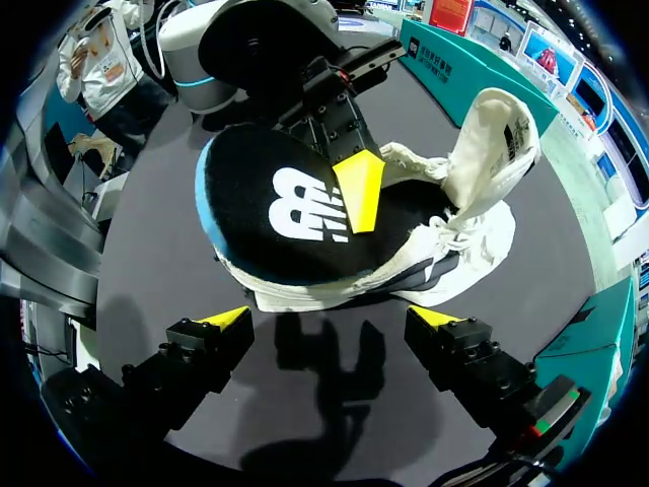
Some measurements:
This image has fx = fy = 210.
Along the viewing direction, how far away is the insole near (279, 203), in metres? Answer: 0.067 metres or so.
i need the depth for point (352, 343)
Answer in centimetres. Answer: It's about 17.3 centimetres away.
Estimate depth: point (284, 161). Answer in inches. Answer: It's 2.9 inches away.
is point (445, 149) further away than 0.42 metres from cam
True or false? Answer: false
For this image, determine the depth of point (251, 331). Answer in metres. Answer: Depth: 0.109 metres.
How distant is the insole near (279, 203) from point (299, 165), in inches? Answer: My estimate is 0.9 inches.
